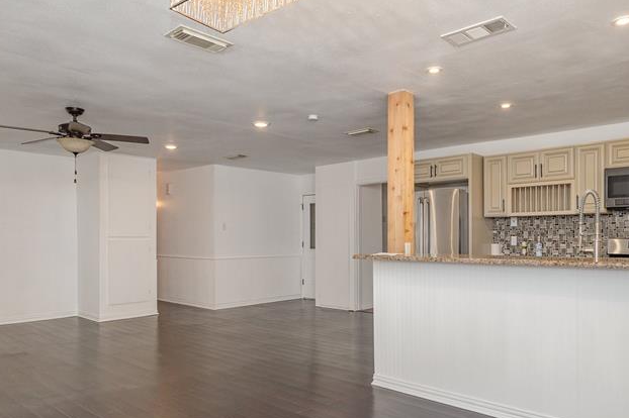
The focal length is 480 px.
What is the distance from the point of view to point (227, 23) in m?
2.30

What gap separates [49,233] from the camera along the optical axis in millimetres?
8132

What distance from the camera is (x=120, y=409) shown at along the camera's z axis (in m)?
3.63

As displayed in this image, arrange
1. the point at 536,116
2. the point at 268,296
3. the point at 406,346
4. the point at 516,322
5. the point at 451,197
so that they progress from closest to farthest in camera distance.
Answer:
1. the point at 516,322
2. the point at 406,346
3. the point at 536,116
4. the point at 451,197
5. the point at 268,296

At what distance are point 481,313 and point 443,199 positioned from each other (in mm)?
3342

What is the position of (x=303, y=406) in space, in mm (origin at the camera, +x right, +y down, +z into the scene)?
(-73, 1514, 3558)

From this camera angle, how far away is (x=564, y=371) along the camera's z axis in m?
3.01

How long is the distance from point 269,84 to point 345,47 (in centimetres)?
105

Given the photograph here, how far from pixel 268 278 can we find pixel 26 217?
4.22 meters

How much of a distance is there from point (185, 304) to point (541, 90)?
7539mm

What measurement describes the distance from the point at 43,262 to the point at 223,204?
3.05 m

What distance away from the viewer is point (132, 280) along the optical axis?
8.09 metres

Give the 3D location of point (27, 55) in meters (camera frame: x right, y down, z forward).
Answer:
(-2.08, -1.11, 3.74)

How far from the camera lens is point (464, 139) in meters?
6.66

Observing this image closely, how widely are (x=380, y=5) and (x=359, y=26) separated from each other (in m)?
0.30

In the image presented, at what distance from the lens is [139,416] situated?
3479 mm

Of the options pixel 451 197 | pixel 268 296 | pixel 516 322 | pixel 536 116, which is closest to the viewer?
pixel 516 322

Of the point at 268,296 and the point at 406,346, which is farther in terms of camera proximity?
the point at 268,296

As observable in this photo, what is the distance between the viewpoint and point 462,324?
11.7 feet

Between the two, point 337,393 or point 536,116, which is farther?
point 536,116

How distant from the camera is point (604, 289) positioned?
2900 mm

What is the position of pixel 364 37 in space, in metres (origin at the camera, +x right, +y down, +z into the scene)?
(0.35, -1.15, 3.31)

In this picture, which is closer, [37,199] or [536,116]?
[536,116]
